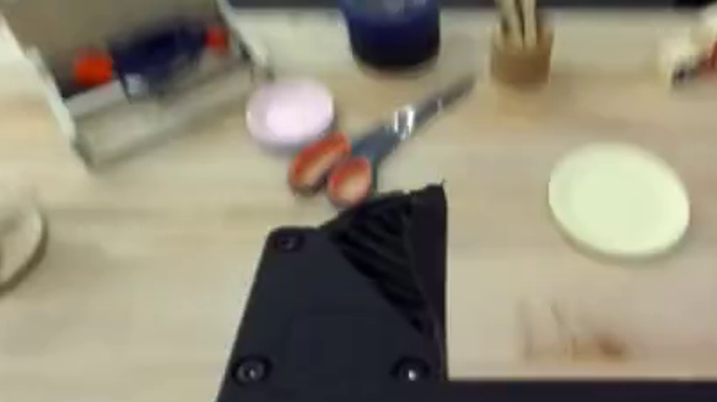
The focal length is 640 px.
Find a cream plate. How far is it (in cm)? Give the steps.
Location: (620, 202)
Edge pixels: (547, 201), (689, 201)
Apparent size = 689 - 547 = 142 px
True size ≈ 11.9 cm
Distance from the camera = focal length * true size / apparent size = 640 * 11.9 / 142 = 53.6 cm
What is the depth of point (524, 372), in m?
0.446
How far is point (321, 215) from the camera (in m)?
0.535
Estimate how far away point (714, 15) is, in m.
0.622
